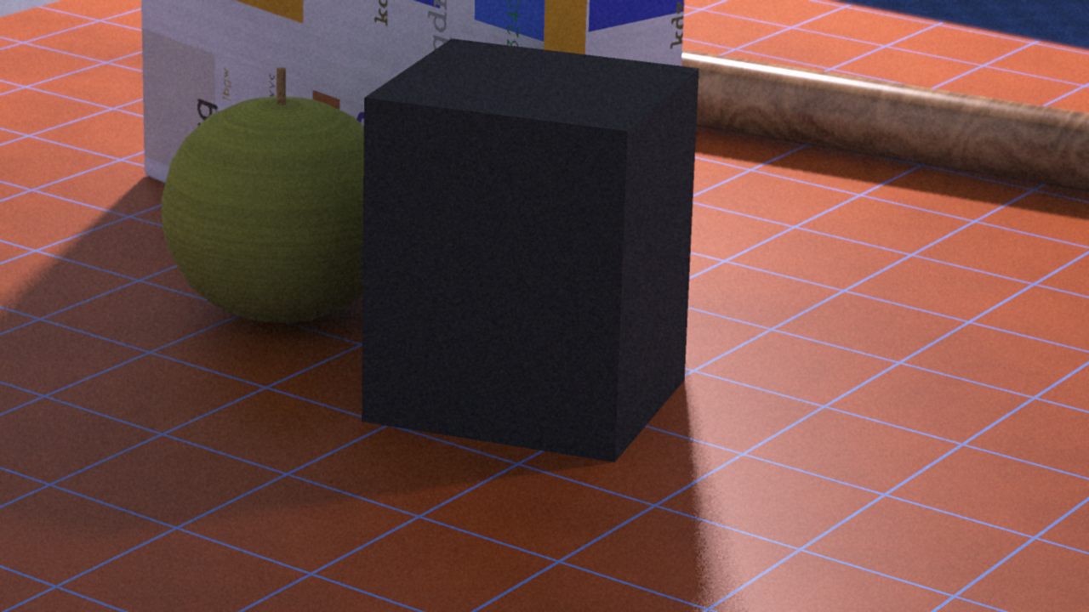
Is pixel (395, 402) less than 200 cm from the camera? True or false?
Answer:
true
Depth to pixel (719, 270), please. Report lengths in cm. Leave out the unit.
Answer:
91.1
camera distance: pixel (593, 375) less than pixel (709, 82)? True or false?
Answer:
true
